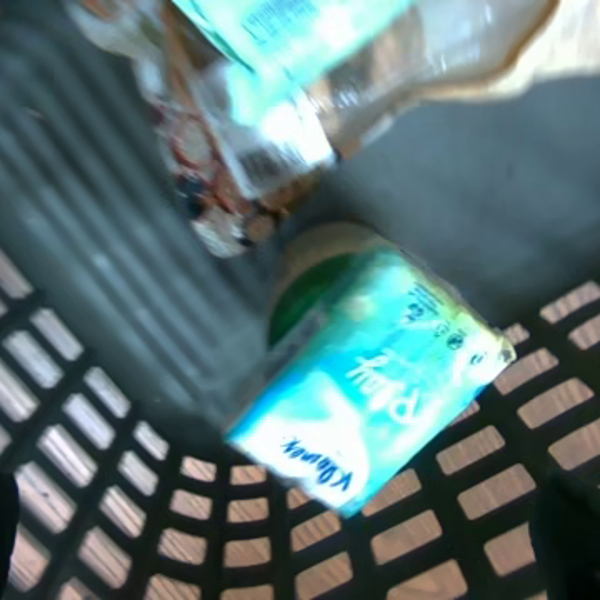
gripper to the teal packet at pixel x=387, y=357: go left or go right? Return JSON.
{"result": "right"}
How far ahead, along the approach direction, is the teal packet at pixel x=387, y=357 from the gripper fingers? I need it in inches. Roughly is fine. Return JSON.
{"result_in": 2}
